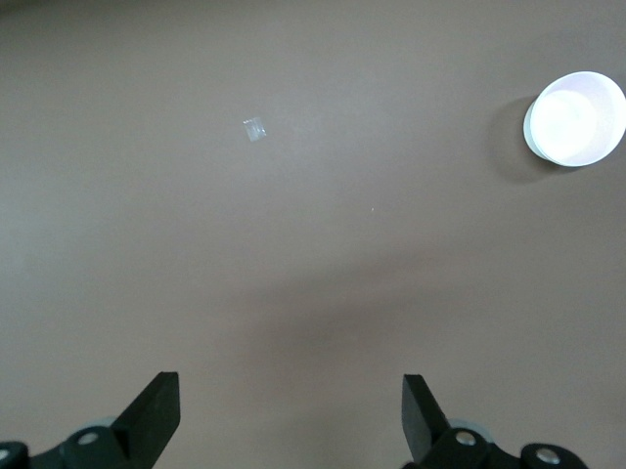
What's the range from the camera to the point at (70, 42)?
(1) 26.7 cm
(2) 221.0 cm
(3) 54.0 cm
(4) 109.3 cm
3
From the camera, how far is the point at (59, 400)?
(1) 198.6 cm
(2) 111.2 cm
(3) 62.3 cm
3
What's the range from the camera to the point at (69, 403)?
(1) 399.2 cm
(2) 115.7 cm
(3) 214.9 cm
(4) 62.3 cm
4
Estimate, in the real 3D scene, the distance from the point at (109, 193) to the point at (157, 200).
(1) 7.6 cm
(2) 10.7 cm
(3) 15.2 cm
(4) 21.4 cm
1
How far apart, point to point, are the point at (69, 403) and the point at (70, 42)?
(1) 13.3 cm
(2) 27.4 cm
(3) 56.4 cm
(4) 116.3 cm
3
